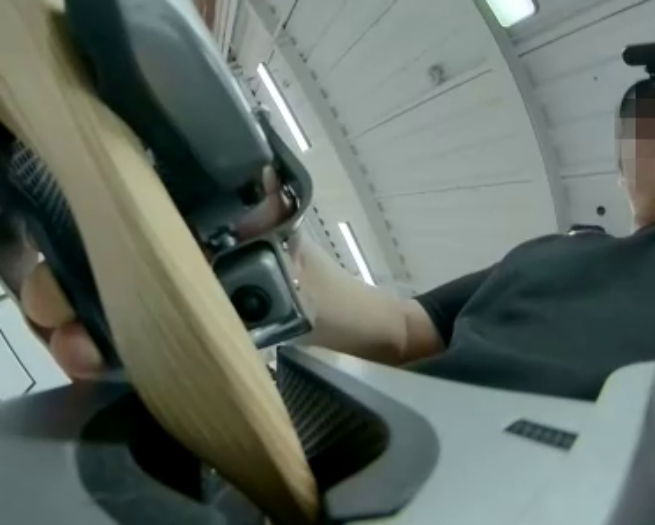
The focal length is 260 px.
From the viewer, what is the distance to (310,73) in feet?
8.564

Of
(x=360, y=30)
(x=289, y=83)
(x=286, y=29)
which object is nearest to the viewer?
(x=360, y=30)

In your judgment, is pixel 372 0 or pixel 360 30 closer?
pixel 372 0

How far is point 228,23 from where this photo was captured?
7.961 ft

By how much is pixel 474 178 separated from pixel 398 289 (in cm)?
195.0

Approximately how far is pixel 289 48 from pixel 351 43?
95.8 centimetres

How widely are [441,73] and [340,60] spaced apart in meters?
1.087

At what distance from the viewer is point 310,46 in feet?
7.641

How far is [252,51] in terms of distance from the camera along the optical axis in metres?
3.058

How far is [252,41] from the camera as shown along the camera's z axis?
113.20 inches

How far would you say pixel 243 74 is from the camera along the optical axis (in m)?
3.638

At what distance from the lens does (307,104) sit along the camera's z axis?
3.026 meters

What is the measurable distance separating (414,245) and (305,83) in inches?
87.54

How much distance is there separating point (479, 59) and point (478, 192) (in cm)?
99.0

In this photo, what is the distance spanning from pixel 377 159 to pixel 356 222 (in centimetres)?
117.6

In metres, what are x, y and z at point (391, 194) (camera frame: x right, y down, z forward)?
(0.721, -0.725, 2.919)

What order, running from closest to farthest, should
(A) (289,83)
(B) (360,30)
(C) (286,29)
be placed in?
(B) (360,30), (C) (286,29), (A) (289,83)

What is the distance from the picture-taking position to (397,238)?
10.828ft

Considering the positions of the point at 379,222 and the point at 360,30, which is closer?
the point at 360,30

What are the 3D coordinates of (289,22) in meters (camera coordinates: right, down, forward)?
(-0.259, -2.666, 2.251)

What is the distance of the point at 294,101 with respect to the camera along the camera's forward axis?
3.152 metres

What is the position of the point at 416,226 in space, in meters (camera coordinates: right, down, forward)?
(0.956, -0.368, 2.884)

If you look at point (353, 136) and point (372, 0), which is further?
point (353, 136)
